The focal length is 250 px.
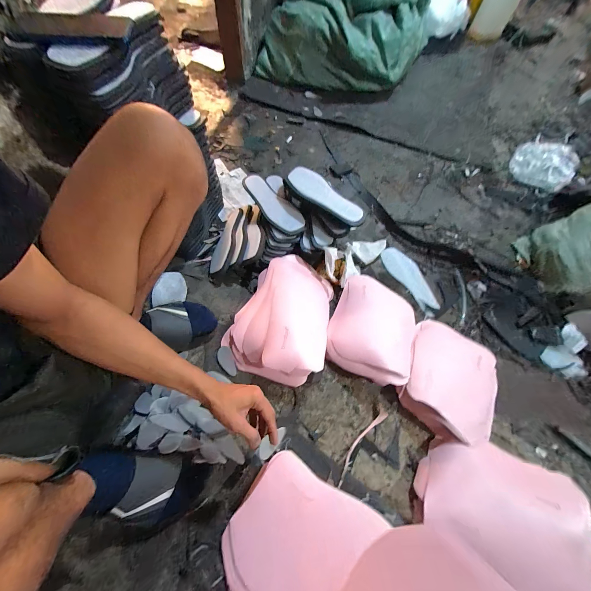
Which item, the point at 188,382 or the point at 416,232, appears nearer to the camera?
the point at 188,382

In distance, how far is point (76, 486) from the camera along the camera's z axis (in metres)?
0.32

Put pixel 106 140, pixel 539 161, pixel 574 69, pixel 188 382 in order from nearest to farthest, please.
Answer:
pixel 106 140, pixel 188 382, pixel 539 161, pixel 574 69

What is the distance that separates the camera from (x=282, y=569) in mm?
403

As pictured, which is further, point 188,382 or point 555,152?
point 555,152

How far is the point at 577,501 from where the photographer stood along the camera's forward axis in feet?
1.56

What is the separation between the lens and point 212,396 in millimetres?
392

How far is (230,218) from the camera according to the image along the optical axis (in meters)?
0.82

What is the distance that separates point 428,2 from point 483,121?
51.7 centimetres

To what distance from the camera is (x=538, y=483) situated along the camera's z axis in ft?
1.59

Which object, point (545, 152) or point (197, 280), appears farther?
point (545, 152)

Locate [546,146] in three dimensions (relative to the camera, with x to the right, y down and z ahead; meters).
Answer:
(1.013, -0.604, 1.029)

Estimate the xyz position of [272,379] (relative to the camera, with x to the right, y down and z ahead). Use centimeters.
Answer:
(-5.1, 18.2, 55.3)

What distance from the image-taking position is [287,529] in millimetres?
434

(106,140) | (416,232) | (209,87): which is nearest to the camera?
(106,140)

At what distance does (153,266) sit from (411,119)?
1.26 metres

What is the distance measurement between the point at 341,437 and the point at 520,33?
2.31 metres

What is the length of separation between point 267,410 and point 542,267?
88.8cm

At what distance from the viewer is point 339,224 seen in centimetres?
69.4

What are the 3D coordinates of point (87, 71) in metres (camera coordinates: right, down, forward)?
(-0.290, -0.313, 0.355)

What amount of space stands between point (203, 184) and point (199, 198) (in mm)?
26

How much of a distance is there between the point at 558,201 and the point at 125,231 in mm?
1314

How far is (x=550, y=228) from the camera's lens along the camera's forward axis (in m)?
0.78
